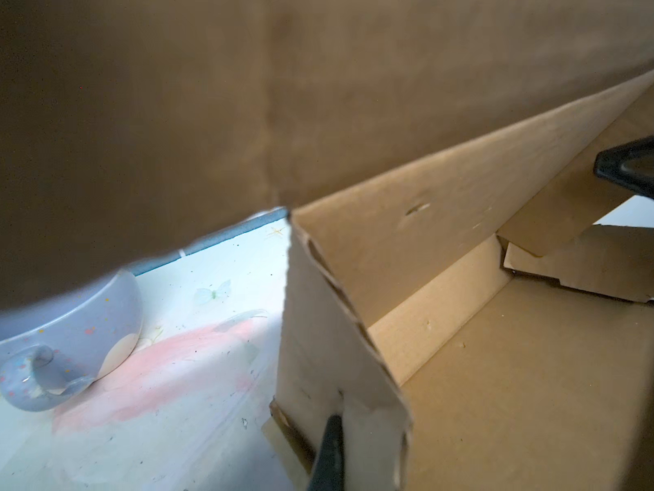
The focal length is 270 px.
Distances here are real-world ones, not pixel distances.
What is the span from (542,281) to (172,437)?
347 mm

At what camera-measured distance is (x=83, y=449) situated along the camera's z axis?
200 mm

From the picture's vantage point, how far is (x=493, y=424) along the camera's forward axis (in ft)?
0.549

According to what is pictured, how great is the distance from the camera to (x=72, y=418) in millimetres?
222

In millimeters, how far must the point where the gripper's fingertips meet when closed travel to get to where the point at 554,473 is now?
149

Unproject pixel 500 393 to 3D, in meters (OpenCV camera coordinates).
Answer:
(0.125, 0.099, 0.183)

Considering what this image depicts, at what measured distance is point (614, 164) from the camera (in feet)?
0.592

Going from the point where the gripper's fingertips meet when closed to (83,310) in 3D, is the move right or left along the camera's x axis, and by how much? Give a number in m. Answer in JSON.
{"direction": "left", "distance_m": 0.183}

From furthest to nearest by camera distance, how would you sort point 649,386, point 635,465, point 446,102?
point 649,386
point 635,465
point 446,102

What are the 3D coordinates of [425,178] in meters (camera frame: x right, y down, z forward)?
(0.024, -0.015, 0.066)

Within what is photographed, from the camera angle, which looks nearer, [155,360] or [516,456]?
[516,456]

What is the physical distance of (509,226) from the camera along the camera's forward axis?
0.250 m

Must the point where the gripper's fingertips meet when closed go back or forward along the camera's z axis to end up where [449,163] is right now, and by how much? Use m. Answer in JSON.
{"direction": "back", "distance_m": 0.024}

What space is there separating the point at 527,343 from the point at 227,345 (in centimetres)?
26.5

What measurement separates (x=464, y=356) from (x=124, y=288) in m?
0.292

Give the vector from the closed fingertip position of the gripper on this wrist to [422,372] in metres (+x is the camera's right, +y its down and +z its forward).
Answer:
(0.072, 0.037, 0.120)

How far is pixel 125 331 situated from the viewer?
9.58 inches

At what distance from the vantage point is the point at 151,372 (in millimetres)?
250

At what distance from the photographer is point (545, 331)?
0.700 feet

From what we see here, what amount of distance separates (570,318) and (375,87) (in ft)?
0.895

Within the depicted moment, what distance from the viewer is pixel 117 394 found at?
235 millimetres

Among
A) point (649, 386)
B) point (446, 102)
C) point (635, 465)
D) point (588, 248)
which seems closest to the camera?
point (446, 102)

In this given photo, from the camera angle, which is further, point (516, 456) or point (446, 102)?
point (516, 456)

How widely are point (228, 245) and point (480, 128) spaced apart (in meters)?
0.407

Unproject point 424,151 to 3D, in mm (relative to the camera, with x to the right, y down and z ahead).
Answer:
(22, -20, 63)

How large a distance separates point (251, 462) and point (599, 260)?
31.7 cm

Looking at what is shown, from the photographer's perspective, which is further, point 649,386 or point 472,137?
point 649,386
